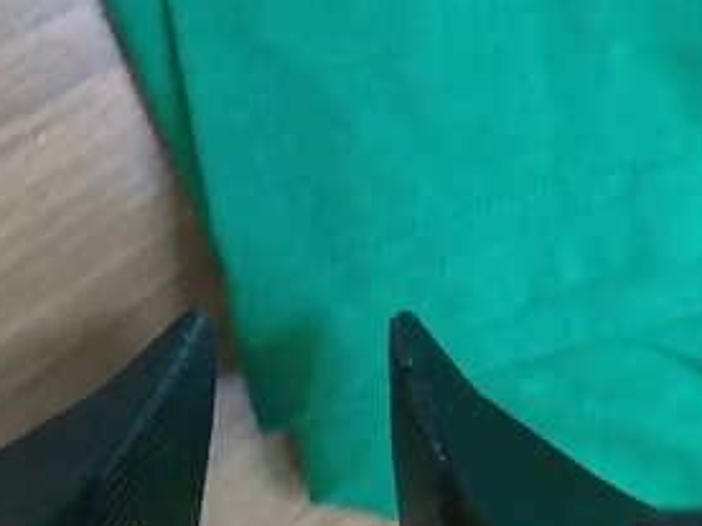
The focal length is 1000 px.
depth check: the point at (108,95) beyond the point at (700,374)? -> No.
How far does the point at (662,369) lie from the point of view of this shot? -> Maybe 210 millimeters.
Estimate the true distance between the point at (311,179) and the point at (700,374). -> Around 102 millimeters, point to point.
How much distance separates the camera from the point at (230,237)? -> Roughly 163 millimeters.
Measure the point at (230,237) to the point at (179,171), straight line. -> That's roughly 14 millimeters.
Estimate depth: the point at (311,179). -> Estimated at 167 millimeters.
